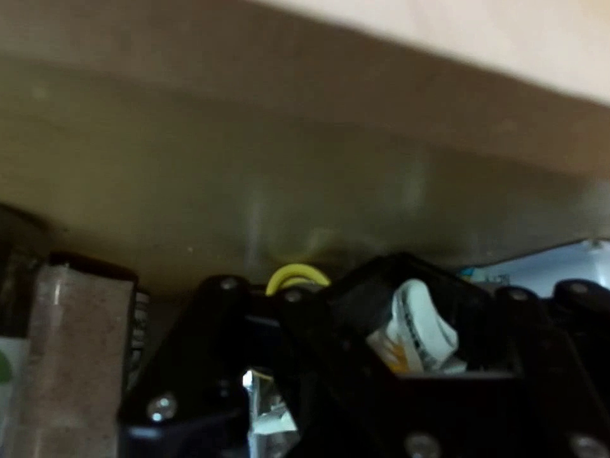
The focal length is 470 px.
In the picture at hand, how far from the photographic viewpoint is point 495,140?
2.58 inches

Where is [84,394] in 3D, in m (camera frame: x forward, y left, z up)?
(0.156, 0.074, -0.055)

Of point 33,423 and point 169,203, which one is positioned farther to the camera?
point 33,423

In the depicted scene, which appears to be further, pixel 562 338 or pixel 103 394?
pixel 103 394

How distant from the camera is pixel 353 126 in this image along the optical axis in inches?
2.43

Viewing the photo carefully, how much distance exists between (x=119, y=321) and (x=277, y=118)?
0.142 m

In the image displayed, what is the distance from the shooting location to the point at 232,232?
120mm

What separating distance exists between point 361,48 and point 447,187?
0.046 m

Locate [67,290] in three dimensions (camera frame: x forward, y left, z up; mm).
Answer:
(151, 77, -20)

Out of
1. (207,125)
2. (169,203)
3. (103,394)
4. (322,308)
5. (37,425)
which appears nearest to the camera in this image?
(207,125)

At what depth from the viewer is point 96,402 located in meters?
0.162

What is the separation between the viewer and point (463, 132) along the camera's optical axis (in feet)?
0.208

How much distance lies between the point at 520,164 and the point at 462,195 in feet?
0.059

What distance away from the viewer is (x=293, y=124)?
0.202ft

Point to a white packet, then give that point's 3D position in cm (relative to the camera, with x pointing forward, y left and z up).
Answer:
(431, 321), at (13.4, -3.6, -2.7)

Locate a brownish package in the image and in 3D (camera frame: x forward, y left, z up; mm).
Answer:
(74,363), at (153, 75, -44)

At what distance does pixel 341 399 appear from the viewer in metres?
0.084

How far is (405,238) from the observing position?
5.00 inches

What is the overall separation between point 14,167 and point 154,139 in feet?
0.097
